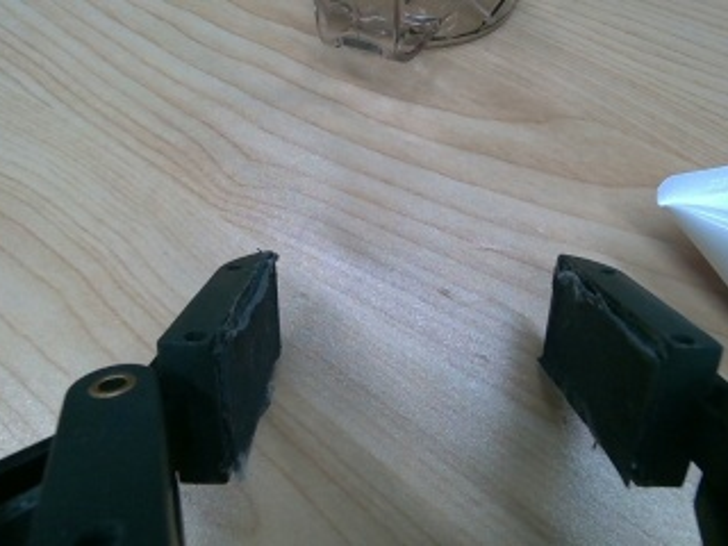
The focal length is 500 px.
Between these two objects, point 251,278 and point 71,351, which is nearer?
point 251,278

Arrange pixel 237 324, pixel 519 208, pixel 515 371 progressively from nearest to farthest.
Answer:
1. pixel 237 324
2. pixel 515 371
3. pixel 519 208

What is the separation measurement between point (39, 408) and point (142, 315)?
0.027 m

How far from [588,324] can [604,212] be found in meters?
0.057

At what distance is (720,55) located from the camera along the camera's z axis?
0.505 feet

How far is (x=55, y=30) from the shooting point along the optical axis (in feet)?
0.529

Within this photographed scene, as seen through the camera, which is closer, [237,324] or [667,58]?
[237,324]

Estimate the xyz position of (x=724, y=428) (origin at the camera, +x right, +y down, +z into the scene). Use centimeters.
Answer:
(4.5, 1.9, 6.0)

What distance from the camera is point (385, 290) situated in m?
0.114

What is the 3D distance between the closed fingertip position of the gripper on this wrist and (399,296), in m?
0.003

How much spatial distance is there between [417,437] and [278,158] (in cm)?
8.1

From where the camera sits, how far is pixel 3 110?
144 millimetres

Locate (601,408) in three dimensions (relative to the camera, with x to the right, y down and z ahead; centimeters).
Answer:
(3.7, 2.1, 7.5)

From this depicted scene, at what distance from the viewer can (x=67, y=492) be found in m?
0.049

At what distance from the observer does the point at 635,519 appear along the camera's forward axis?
0.296 feet

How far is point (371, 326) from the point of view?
11.0 cm

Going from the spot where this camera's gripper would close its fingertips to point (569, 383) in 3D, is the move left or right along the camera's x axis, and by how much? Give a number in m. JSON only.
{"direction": "right", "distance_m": 0.027}

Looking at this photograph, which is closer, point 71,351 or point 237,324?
point 237,324

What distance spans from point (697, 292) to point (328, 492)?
0.094 meters

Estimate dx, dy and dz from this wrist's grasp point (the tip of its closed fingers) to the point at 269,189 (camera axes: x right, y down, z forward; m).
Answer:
(-0.036, -0.028, 0.016)

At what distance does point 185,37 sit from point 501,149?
0.106 metres

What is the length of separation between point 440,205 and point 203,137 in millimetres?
68

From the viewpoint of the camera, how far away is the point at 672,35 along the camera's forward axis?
15.9 centimetres

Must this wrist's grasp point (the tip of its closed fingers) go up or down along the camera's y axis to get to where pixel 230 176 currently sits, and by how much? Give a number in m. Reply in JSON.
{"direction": "up", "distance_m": 0.032}

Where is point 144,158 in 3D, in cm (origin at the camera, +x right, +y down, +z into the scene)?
(-5.9, -3.1, 13.4)

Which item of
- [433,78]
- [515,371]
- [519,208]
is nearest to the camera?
[515,371]

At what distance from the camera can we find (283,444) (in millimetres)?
98
